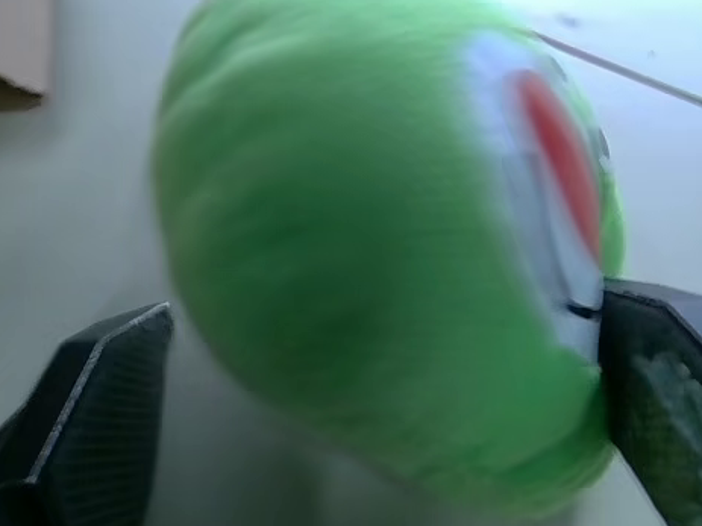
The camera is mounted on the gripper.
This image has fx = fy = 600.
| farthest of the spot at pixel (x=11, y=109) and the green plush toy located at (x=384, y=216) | The spot at pixel (x=11, y=109). |
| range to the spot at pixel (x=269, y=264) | 7.1 cm. |
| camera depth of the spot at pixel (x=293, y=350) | 7.2 cm. |
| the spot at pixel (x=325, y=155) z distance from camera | 7.0 cm. |
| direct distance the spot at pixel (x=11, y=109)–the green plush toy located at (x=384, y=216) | 9.3 cm. |
